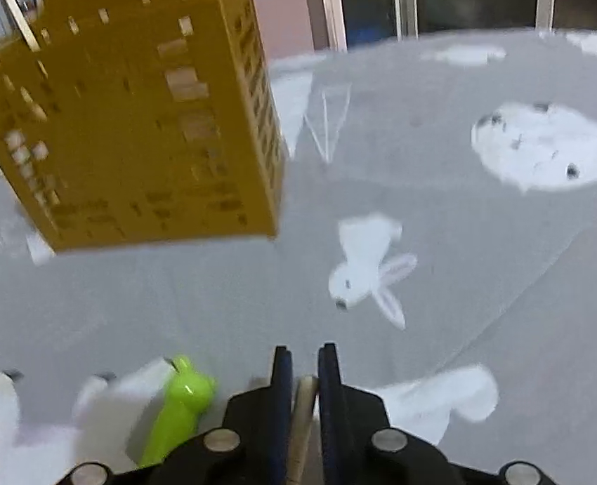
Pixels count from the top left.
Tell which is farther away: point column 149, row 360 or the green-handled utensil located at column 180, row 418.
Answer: point column 149, row 360
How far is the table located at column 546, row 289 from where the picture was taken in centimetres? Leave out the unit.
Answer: 17.5
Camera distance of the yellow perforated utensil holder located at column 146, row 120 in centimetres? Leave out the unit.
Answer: 18.2
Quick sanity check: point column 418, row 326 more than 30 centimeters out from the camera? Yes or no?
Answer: No
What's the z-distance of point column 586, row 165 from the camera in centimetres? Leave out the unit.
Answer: 22.5
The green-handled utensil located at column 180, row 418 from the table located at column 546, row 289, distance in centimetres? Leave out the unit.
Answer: 16.7
